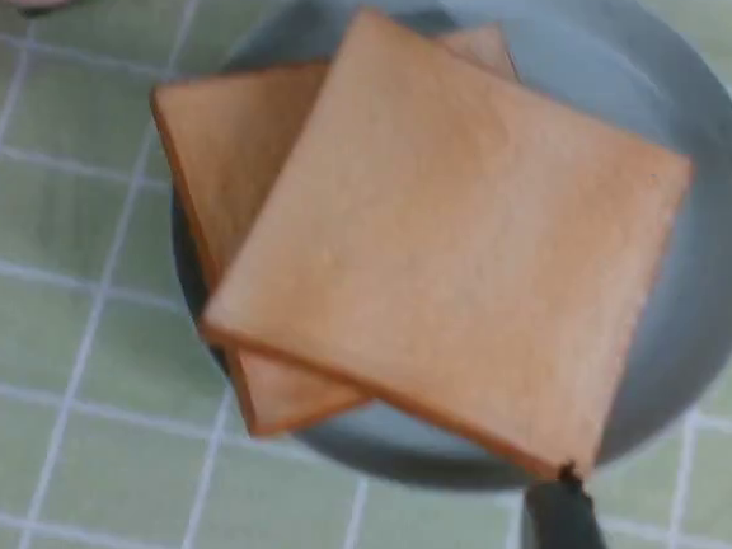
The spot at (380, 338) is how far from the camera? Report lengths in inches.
Somewhere near 12.7in.
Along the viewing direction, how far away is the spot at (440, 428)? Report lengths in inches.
Roughly 13.0in.
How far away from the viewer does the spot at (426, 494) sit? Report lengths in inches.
About 14.1in.
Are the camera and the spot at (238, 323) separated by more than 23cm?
Yes
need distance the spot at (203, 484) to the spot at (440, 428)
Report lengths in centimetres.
About 7.9cm.
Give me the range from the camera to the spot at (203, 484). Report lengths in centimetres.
Somewhere near 35.6cm.
